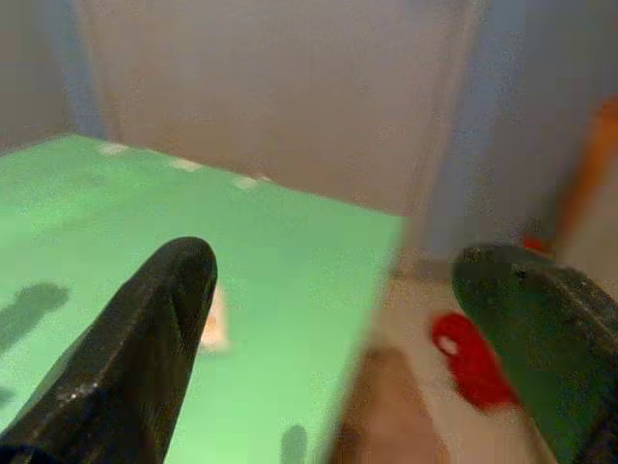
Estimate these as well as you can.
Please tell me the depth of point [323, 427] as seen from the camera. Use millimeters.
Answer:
279 mm
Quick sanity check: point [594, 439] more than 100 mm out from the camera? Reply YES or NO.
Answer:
NO
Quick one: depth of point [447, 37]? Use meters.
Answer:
0.841 m
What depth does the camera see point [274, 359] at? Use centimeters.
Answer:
32.3 cm
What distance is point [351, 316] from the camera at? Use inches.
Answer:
14.6 in
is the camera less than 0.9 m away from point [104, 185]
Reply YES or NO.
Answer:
YES
